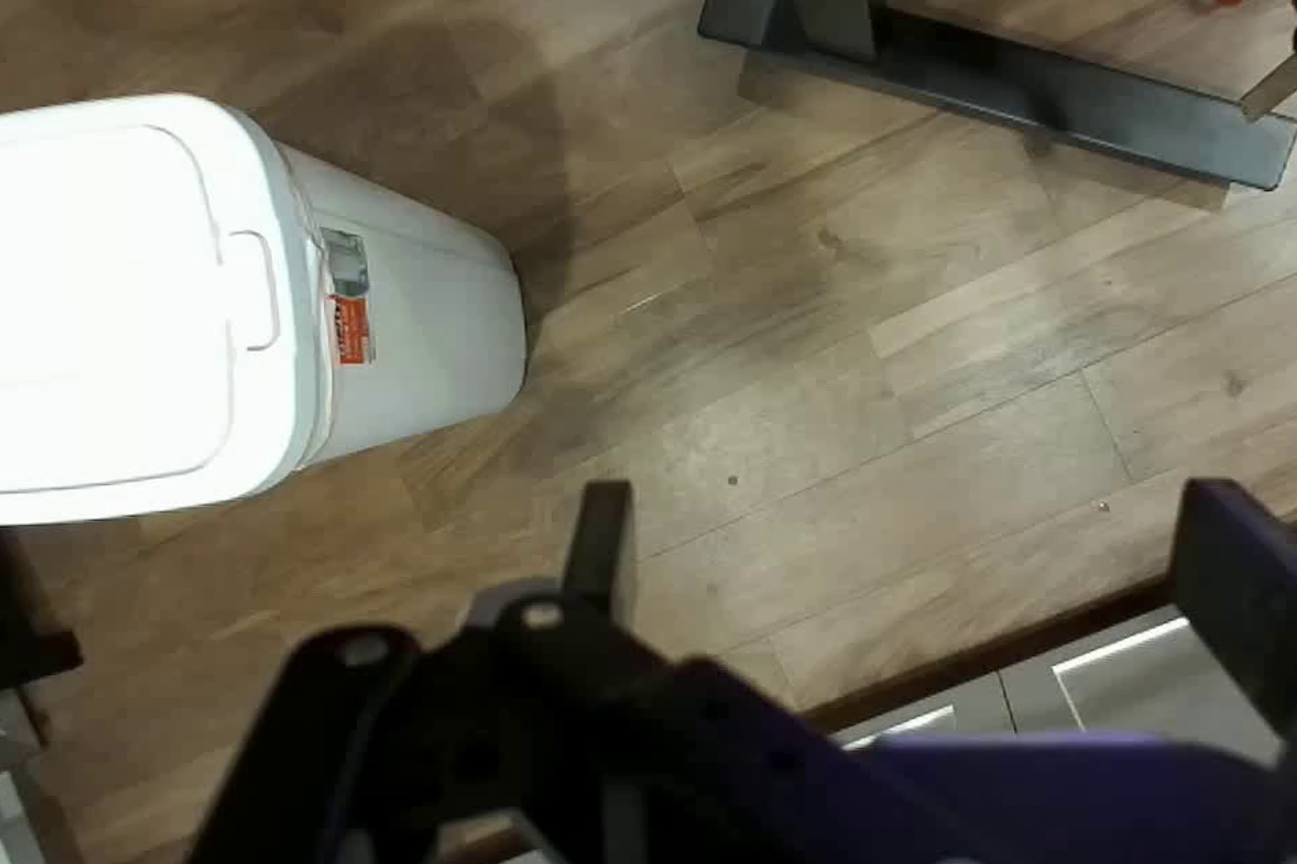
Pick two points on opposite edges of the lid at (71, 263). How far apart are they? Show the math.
Physical size ≈ 31.9 cm
Edges: (52, 109), (103, 514)
Size in pixels = √((103 − 52)² + (514 − 109)²) = 408 px
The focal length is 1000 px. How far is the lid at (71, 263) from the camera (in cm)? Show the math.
Depth = focal length × physical size ÷ size in pixels = 1000 × 31.9 ÷ 408 = 78.2 cm
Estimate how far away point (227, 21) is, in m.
1.376
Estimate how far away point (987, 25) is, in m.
1.181
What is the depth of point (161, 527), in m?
1.461
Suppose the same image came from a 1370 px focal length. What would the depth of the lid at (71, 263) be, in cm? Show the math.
Depth = focal length × physical size ÷ size in pixels = 1370 × 31.9 ÷ 408 = 107.1 cm
